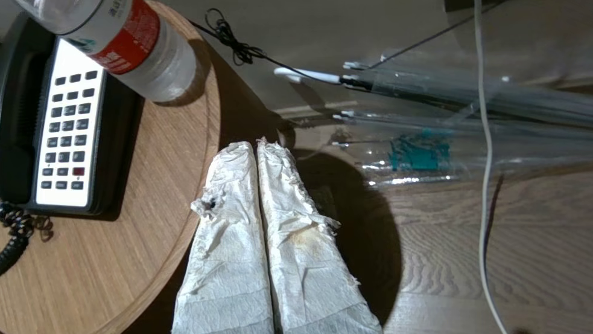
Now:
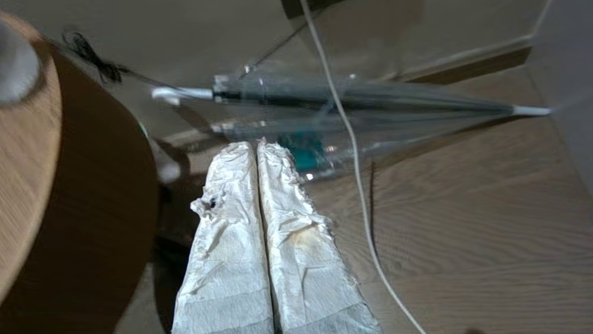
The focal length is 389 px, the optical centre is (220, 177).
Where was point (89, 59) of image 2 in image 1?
[228, 44]
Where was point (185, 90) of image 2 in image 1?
[310, 73]
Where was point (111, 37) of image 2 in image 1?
[248, 14]
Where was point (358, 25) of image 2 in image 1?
[530, 23]
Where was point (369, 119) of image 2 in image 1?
[513, 129]
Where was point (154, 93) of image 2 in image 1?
[276, 70]
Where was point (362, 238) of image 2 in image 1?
[472, 252]
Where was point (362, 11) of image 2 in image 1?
[542, 8]
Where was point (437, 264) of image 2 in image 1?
[557, 299]
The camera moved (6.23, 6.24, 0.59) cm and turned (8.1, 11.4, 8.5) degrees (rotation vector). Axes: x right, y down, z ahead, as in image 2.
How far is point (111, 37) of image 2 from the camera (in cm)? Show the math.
Same point in image 1: (248, 14)
Lens distortion: small
Without the rotation = (248, 14) rotated by (-8.1, -11.4, -8.5) degrees = (151, 77)
Disparity in x = 151 - 111 = 40 px
Pixels from centre = 151 - 220 = -69 px
Depth = (focal length * move right - pixels from centre * move ahead) / disparity = (389 * 6.23 - (-69) * 0.59) / 40 = (2423.47 - (-40.71)) / 40 = 2464.18 / 40 = 61.6 cm
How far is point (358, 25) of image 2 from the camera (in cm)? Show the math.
Same point in image 1: (530, 23)
Lens distortion: too large to triangulate
Depth by eye ~ 64.7 cm
